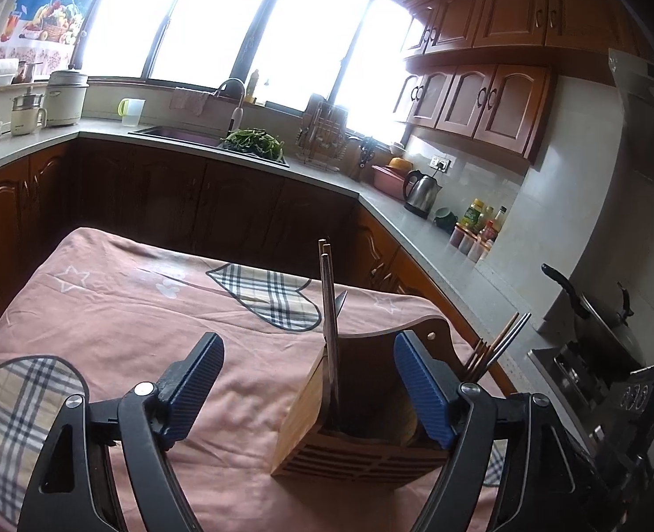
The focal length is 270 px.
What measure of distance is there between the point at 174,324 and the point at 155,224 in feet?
3.440

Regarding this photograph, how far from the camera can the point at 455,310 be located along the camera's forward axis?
24.70 inches

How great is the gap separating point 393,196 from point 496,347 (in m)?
1.487

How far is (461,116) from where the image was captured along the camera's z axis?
102.6cm

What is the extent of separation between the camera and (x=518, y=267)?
2.501 feet

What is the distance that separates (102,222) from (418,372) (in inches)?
58.26

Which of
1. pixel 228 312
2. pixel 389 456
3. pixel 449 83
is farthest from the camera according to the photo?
pixel 449 83

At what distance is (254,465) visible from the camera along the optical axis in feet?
0.655

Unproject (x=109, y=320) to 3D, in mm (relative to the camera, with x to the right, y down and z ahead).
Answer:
(-265, 69, 251)

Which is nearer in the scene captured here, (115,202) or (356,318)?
(356,318)

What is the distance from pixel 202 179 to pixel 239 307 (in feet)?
2.976

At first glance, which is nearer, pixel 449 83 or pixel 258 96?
pixel 449 83

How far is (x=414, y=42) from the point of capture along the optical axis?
1200 millimetres

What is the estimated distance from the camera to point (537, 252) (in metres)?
0.694

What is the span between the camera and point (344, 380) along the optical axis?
0.196m

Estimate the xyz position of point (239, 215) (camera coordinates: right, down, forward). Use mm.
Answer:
(-401, -231, 1194)

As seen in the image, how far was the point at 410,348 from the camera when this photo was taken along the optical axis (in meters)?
0.107

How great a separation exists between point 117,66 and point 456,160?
2379mm

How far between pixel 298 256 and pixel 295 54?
4.552ft

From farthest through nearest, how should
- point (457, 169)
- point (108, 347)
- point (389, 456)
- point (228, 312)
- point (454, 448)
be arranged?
point (457, 169) → point (228, 312) → point (108, 347) → point (389, 456) → point (454, 448)

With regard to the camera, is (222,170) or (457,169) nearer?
(222,170)

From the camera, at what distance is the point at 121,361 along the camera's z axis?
220mm

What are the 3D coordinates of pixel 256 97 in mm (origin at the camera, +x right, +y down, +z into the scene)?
(-417, -1045, 1412)
